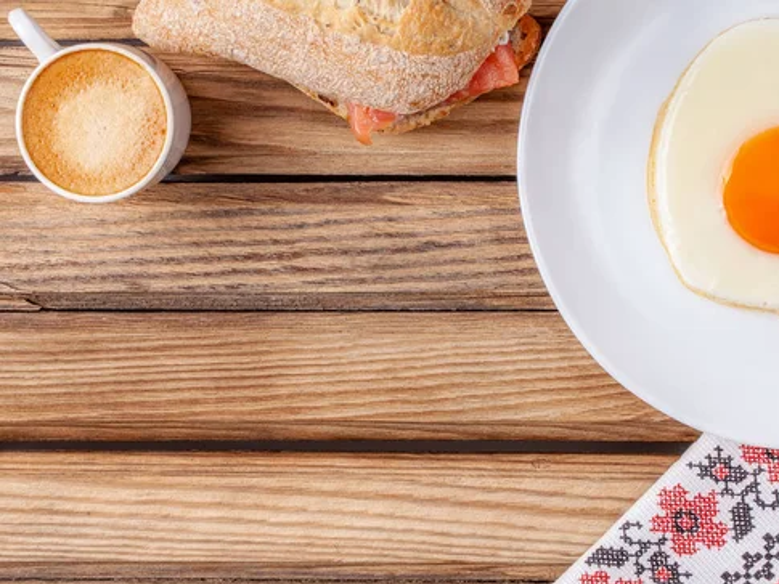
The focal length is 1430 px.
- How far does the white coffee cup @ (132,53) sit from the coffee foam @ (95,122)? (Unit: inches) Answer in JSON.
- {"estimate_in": 1.1}
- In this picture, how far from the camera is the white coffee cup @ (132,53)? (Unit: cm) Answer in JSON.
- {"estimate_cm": 50.5}
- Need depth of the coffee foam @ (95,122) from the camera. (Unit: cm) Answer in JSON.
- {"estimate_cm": 50.9}
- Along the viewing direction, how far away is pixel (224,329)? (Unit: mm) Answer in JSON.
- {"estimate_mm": 548}
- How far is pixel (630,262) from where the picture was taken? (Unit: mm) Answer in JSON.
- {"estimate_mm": 533}
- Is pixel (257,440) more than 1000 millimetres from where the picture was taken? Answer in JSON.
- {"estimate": false}
